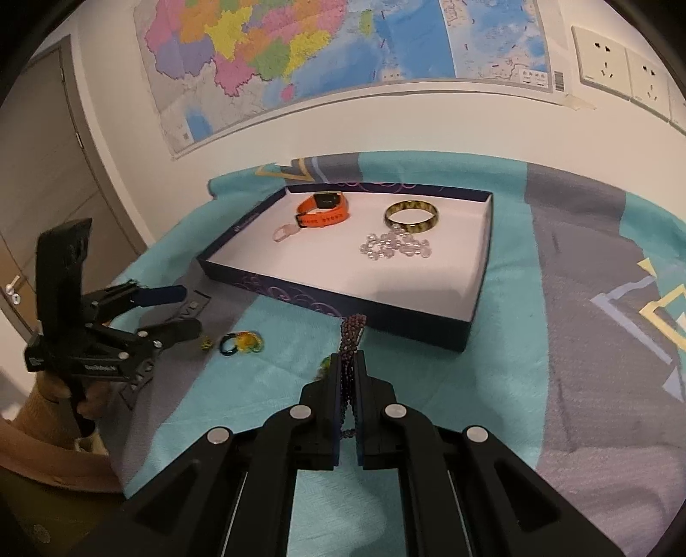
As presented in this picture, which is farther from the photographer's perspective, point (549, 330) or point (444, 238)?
point (444, 238)

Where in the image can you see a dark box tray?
(480, 274)

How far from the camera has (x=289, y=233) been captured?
0.314m

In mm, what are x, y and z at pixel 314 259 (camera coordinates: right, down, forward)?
(-31, -38, 267)

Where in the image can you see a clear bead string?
(395,249)

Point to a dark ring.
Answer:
(228, 344)

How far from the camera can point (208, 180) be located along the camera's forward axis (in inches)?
24.05

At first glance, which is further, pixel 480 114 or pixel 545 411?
pixel 480 114

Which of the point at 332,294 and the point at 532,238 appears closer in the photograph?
the point at 332,294

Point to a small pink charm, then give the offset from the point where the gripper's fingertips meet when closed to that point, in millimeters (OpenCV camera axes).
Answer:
(283,234), offset (-79, -115, 191)

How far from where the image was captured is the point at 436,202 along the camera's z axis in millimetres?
278

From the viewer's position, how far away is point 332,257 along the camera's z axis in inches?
10.28

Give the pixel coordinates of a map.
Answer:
(322, 52)

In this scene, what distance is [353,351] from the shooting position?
0.394ft

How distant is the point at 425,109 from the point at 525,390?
358 millimetres

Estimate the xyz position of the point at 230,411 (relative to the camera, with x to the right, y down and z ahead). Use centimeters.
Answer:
(-8.3, 8.4, 16.5)

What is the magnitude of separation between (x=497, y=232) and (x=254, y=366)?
0.862ft

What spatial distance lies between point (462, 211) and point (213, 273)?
0.960 ft

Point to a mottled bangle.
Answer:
(412, 217)

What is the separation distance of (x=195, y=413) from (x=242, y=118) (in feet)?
1.753

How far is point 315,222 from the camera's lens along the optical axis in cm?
30.5

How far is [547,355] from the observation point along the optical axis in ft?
0.445

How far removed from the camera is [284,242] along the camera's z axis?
1.001ft
